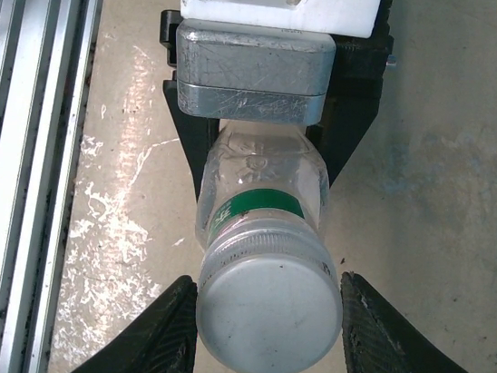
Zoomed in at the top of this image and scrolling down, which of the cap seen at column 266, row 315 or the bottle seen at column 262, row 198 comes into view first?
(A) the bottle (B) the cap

A

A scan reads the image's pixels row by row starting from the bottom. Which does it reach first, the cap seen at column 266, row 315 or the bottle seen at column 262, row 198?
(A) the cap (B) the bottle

A

